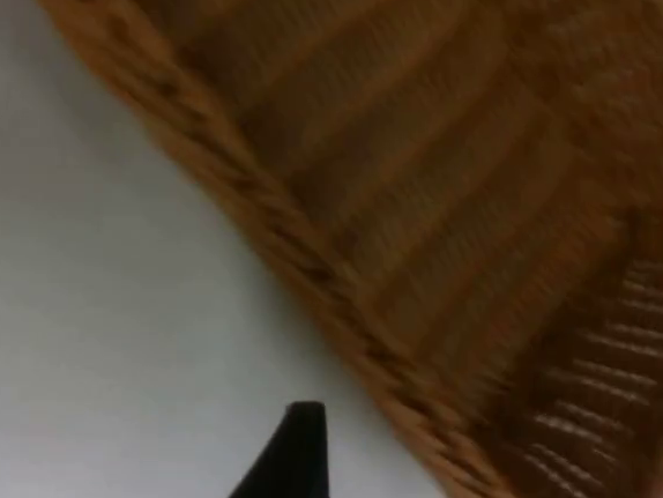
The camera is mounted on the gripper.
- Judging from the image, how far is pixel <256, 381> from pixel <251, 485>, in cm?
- 13.1 centimeters
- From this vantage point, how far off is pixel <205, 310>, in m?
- 0.220 meters
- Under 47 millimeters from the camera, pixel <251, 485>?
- no
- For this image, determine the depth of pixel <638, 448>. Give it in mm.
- 229 millimeters
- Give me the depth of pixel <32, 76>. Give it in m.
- 0.204 meters
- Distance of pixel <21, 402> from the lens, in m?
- 0.193 meters
